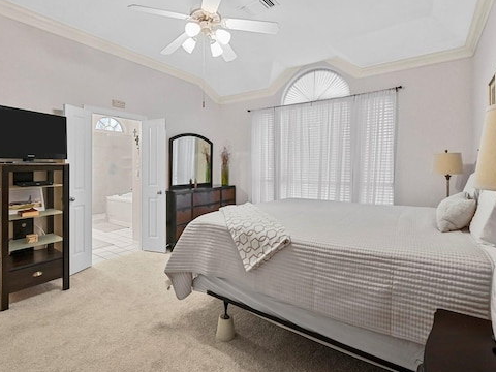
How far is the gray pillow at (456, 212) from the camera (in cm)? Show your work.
Edges: (435, 211), (475, 211)
Physical size ≈ 25.5 cm
Size in pixels = 475 − 435 = 40 px
Focal length ≈ 270 px
Distance = focal length × physical size ÷ size in pixels = 270 × 25.5 ÷ 40 = 172.1 cm
